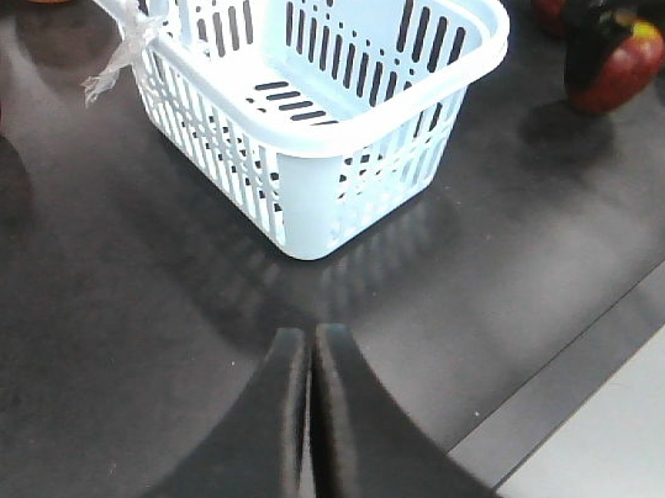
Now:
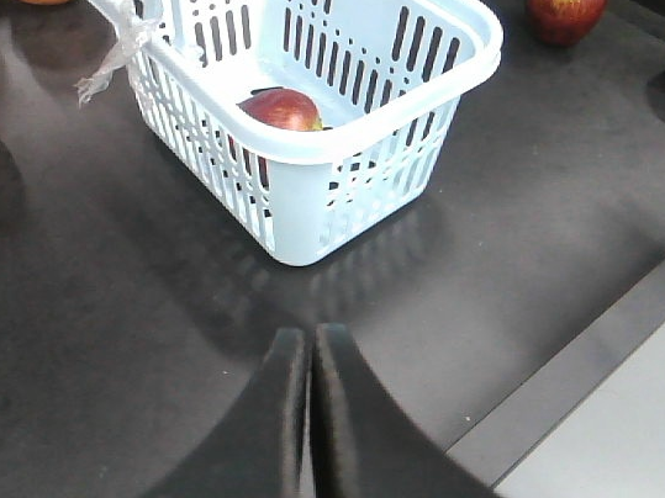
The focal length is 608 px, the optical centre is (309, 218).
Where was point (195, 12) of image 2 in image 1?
[197, 9]
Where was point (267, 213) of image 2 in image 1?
[277, 208]
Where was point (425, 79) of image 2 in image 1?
[430, 70]
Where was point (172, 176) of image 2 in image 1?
[177, 173]
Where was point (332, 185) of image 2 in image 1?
[342, 178]
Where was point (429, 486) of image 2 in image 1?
on the gripper
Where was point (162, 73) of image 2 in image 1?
[168, 70]
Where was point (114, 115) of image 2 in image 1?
[119, 112]
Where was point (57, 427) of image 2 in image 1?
[67, 423]
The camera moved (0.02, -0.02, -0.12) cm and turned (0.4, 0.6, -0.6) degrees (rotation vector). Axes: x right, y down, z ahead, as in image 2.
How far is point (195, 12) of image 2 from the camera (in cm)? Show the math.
In image 1: (197, 9)
Lens distortion: small
Corrected for the turn = (197, 9) rotated by (-0.4, -0.6, 0.6) degrees = (193, 12)
Disparity in x = 193 - 195 = -2 px, too small to triangulate
Depth by eye ~ 52.5 cm
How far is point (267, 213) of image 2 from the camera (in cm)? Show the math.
In image 1: (277, 208)
Lens distortion: small
Corrected for the turn = (277, 208) rotated by (-0.4, -0.6, 0.6) degrees = (271, 212)
Disparity in x = 271 - 267 = 4 px, too small to triangulate
Depth by eye ~ 45.1 cm
